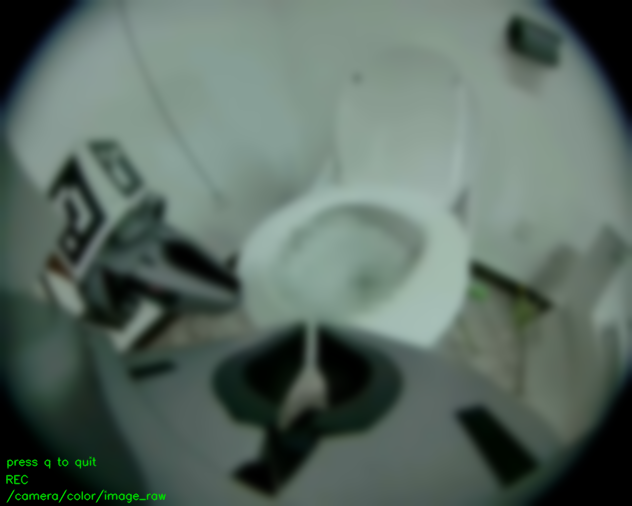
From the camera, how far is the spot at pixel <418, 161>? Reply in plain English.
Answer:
The spot at pixel <418, 161> has a depth from the camera of 28.8 cm.
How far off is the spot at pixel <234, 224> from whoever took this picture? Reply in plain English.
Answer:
Measured from the camera, the spot at pixel <234, 224> is 74.4 cm away.
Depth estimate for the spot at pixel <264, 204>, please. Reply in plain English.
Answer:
The z-distance from the camera to the spot at pixel <264, 204> is 83.6 cm.
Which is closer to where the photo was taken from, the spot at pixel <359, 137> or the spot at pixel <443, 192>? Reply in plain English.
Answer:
Weighing the spot at pixel <359, 137> against the spot at pixel <443, 192> for camera distance, the nearer is the spot at pixel <443, 192>.
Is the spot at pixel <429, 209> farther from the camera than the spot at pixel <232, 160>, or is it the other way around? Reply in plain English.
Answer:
Between the spot at pixel <232, 160> and the spot at pixel <429, 209>, the one that lies farther from the camera is the spot at pixel <232, 160>.
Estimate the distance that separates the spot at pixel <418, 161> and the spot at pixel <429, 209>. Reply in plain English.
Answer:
A string stretched from the spot at pixel <418, 161> to the spot at pixel <429, 209> would measure 12.7 cm.
